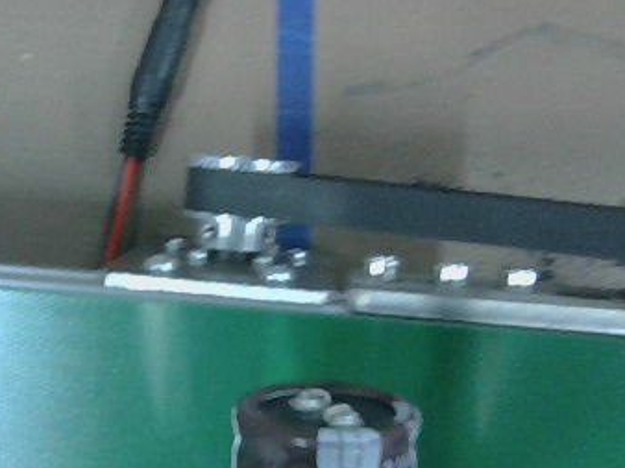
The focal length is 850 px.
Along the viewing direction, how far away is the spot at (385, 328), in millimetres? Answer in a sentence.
The range from the camera to the spot at (385, 328) is 167 mm.
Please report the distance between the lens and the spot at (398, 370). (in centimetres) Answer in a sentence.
The distance from the camera to the spot at (398, 370) is 17 cm.
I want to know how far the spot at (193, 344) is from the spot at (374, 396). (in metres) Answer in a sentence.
Going straight from the spot at (193, 344) to the spot at (374, 396) covers 0.04 m.
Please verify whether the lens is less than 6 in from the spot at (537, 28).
no
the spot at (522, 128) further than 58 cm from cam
no
